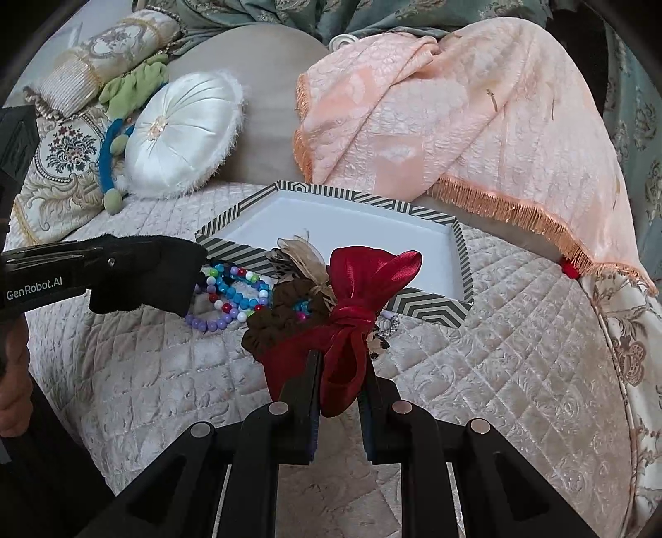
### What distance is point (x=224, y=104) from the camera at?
421 mm

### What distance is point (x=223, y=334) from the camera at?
215 mm

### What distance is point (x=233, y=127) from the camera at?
453 mm

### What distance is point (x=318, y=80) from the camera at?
422 mm

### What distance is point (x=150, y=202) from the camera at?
468 mm

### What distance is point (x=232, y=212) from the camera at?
343 mm

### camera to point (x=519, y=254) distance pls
396 mm

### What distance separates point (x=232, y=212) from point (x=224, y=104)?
334 mm

